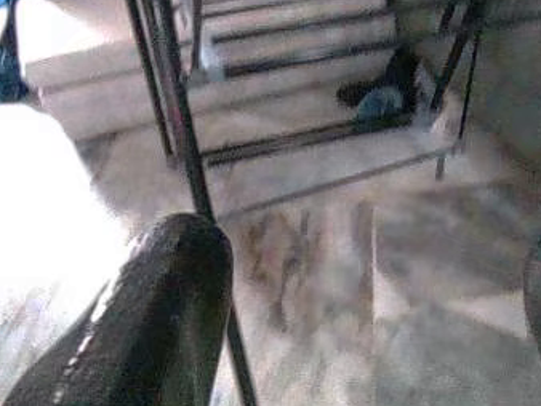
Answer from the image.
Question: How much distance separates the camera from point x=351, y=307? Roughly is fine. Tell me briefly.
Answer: Estimated at 100 cm.

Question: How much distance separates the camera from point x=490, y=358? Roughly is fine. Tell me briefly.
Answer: Estimated at 90 cm.

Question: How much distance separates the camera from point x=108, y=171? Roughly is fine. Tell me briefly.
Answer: Estimated at 133 cm.

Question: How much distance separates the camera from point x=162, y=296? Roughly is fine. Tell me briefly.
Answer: Estimated at 8 cm.

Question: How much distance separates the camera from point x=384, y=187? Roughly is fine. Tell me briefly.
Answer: Estimated at 121 cm.

